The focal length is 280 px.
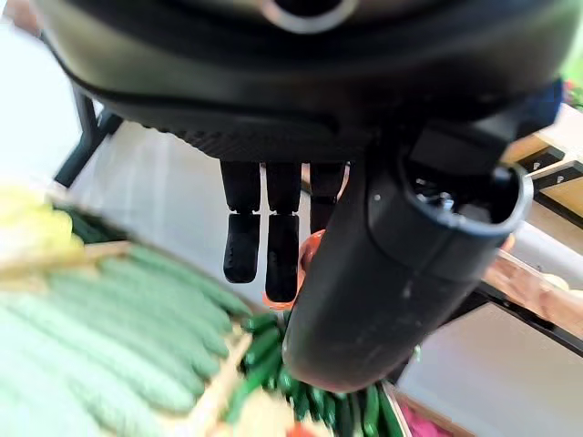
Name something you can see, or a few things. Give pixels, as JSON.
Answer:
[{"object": "carrot", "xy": [307, 258]}]

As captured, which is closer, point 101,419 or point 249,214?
point 249,214

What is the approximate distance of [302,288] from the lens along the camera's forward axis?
0.266ft

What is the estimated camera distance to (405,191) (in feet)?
0.17

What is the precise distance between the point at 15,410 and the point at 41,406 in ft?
0.07

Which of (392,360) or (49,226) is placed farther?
(49,226)

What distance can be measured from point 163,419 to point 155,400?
0.083ft

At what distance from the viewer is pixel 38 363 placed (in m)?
0.30

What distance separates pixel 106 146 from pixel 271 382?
34.50 inches

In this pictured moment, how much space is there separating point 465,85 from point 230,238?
12.6 cm

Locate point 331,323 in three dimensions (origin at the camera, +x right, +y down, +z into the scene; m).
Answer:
(0.006, 0.024, 0.069)

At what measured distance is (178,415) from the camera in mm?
344

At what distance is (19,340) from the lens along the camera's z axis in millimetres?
312

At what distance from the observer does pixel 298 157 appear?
9.1 centimetres

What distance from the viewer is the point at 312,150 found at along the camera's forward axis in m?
0.08

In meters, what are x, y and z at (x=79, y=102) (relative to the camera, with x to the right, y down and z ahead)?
(-0.618, -0.342, 0.752)

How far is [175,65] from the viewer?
44 mm

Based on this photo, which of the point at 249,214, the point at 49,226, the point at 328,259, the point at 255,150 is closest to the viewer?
the point at 328,259
